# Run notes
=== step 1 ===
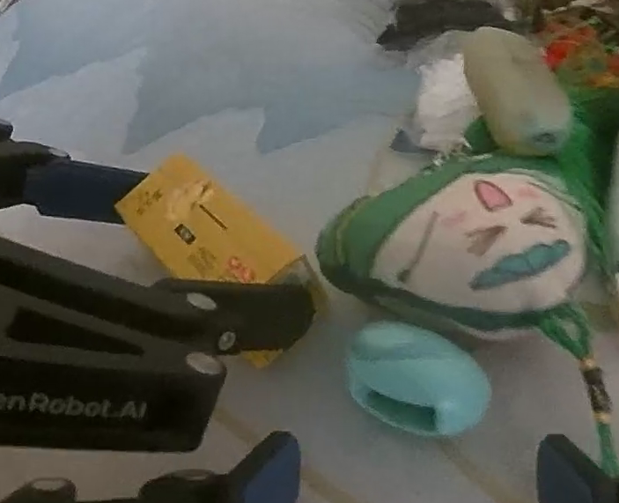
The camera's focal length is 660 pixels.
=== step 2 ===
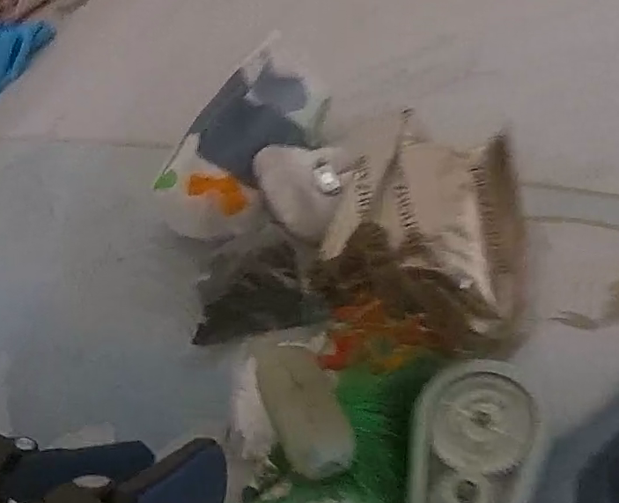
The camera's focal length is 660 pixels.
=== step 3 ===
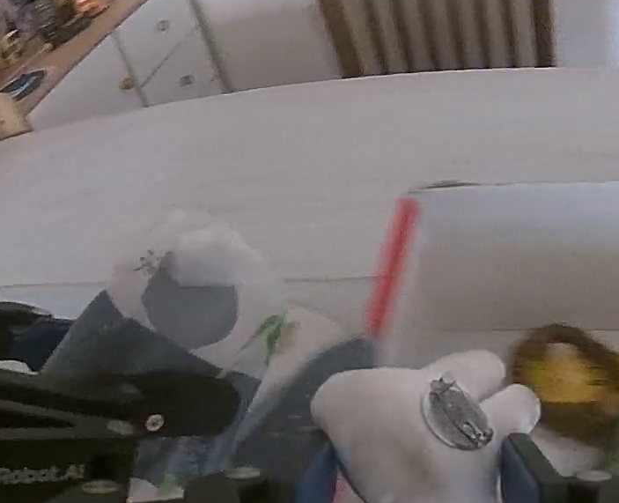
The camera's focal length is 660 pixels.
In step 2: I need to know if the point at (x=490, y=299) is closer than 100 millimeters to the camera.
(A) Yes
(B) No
(B) No
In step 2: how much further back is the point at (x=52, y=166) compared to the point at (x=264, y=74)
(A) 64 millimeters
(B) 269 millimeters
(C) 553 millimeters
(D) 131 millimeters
(D) 131 millimeters
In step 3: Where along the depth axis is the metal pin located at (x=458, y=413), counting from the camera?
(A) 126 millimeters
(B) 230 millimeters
(A) 126 millimeters
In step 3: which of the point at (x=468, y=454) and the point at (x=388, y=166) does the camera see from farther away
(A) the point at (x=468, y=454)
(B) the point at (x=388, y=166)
(B) the point at (x=388, y=166)
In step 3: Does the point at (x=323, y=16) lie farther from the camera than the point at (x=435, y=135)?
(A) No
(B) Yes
(B) Yes
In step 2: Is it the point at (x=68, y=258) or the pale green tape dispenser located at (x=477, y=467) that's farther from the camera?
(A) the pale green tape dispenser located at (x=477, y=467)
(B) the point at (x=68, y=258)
(B) the point at (x=68, y=258)
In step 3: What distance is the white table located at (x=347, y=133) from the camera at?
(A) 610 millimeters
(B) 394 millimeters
(A) 610 millimeters
